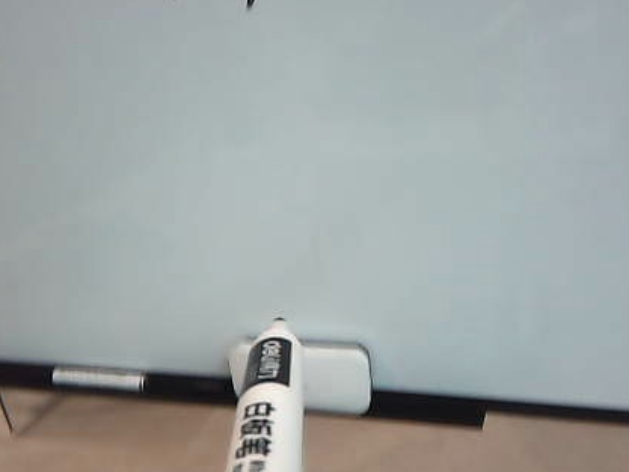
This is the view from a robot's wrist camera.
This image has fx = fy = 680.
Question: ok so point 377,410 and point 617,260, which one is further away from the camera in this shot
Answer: point 377,410

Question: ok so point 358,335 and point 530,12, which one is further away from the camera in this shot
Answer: point 358,335

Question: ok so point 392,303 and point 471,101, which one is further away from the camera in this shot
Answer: point 392,303

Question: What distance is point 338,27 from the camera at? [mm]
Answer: around 499 mm

